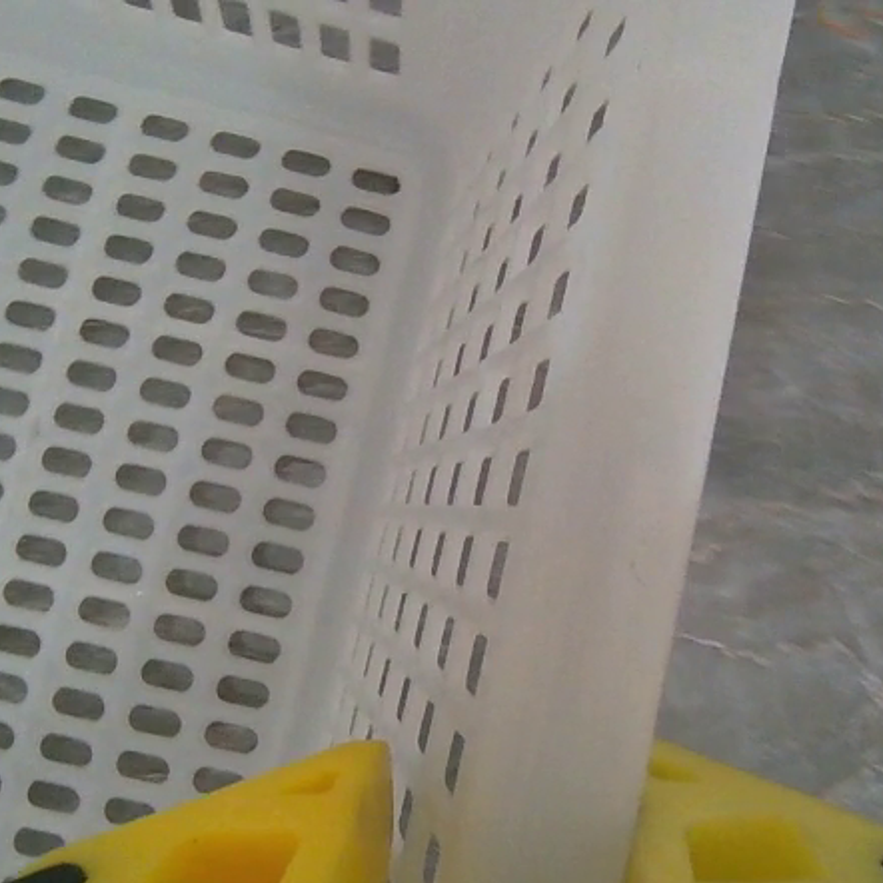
The white basket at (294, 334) right of the gripper? Answer yes or no.
no

How far forward is the white basket, measured from the fingertips along where the gripper points? Round it. Don't use digits.
four inches

Tell me whether the white basket is above or below the gripper axis in the wrist view, and how far. Round it. Don't use digits.
one inch up

